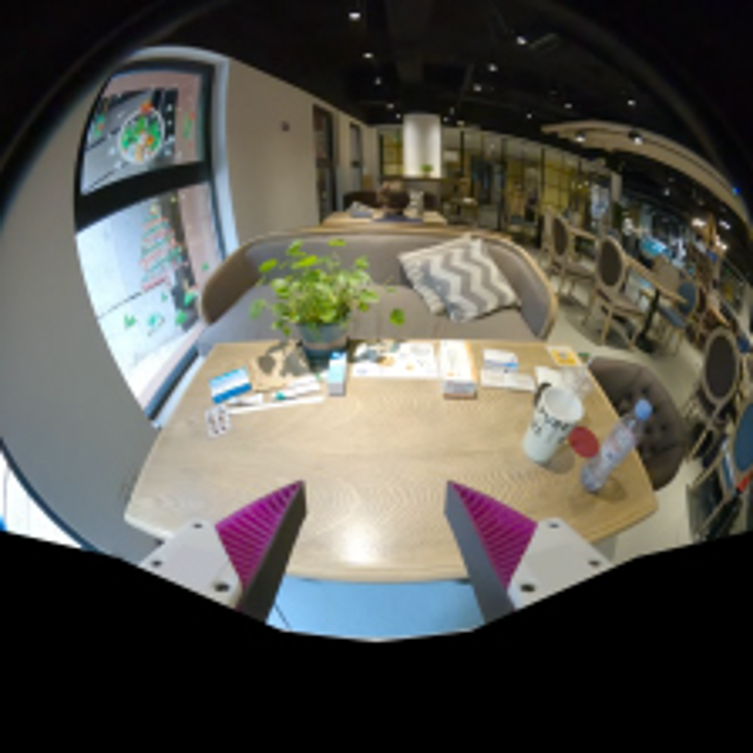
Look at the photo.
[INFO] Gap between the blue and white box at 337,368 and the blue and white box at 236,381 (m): 0.193
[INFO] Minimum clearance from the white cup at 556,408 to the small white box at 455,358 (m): 0.143
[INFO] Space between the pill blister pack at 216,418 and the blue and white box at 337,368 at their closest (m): 0.236
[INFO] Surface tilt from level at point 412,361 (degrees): 1
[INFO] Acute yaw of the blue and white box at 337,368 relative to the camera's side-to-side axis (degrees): 88
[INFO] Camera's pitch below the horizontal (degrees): 40
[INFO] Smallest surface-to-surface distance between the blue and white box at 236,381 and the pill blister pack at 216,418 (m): 0.009
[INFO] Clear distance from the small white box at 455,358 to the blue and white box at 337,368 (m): 0.220
